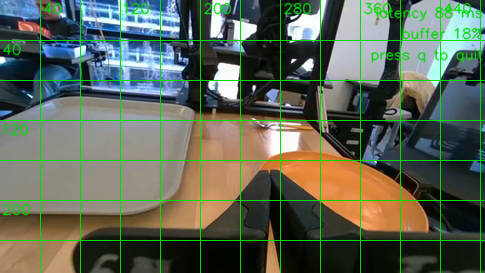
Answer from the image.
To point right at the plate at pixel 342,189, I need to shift 0.16 meters to the right and 0.17 meters down.
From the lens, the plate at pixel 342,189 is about 0.42 meters away.
